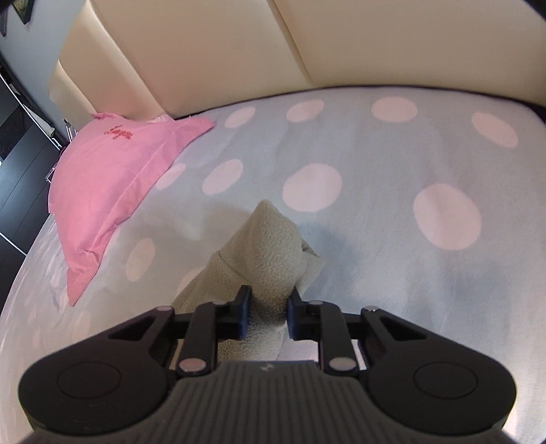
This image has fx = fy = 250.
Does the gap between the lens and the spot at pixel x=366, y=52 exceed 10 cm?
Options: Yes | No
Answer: Yes
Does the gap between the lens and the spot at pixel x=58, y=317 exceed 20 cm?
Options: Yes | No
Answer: Yes
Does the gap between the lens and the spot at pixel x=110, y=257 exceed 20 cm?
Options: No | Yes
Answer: Yes
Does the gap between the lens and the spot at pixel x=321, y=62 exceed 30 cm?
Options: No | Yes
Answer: Yes
